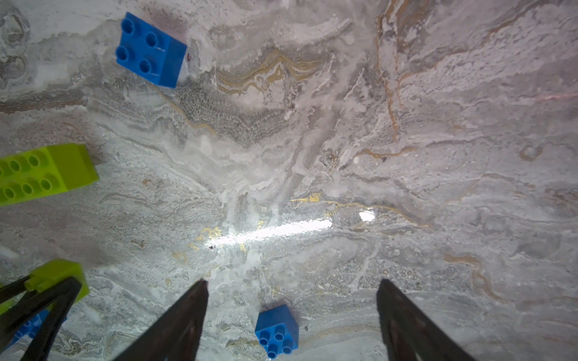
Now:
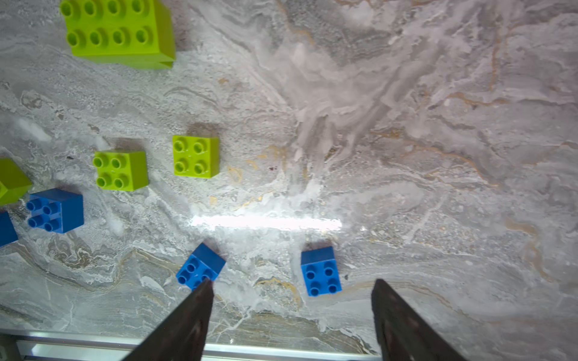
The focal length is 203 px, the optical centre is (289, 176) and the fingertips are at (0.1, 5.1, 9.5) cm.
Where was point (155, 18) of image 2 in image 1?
[55, 164]
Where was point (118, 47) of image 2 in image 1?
[31, 195]
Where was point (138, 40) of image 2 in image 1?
[44, 188]
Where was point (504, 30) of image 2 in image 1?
[393, 84]
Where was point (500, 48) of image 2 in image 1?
[394, 100]
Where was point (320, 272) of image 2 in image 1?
[272, 337]
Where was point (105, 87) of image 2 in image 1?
[49, 205]
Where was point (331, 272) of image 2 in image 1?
[281, 336]
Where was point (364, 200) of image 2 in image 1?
[303, 259]
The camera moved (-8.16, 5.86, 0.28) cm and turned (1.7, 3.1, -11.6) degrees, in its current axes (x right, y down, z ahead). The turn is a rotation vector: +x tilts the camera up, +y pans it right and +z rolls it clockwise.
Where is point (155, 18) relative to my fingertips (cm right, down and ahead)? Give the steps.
In image 1: (55, 164)
Lens distortion: small
With the camera's turn undone = (55, 164) rotated by (-1.7, -3.1, 11.6) degrees = (36, 119)
Shift in x = 36 - 155 = -119 px
Pixels from centre = 36 - 289 = -253 px
Depth = (focal length * move right - pixels from centre * move ahead) / shift = (203 * (-8.16) - (-253) * 0.28) / (-119) = (-1656.48 - (-70.84)) / (-119) = -1585.64 / (-119) = 13.3 cm
Right of the camera ≈ -8.8 cm
Down from the camera ≈ -9.6 cm
Offset = (right, down, depth) - fingertips = (-8.8, -9.6, 13.3) - (0.1, 5.1, 9.5) = (-8.9, -14.7, 3.8) cm
Would closing now pinch that exact spot? no
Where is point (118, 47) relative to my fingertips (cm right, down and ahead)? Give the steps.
In image 1: (31, 195)
Lens distortion: small
With the camera's turn undone = (31, 195) rotated by (-1.7, -3.1, 11.6) degrees = (1, 145)
Shift in x = 1 - 118 = -117 px
Pixels from centre = 1 - 289 = -288 px
Depth = (focal length * move right - pixels from centre * move ahead) / shift = (203 * (-8.16) - (-288) * 0.28) / (-117) = (-1656.48 - (-80.64)) / (-117) = -1575.84 / (-117) = 13.5 cm
Right of the camera ≈ -11.4 cm
Down from the camera ≈ -8.0 cm
Offset = (right, down, depth) - fingertips = (-11.4, -8.0, 13.5) - (0.1, 5.1, 9.5) = (-11.5, -13.1, 4.0) cm
Would closing now pinch that exact spot? no
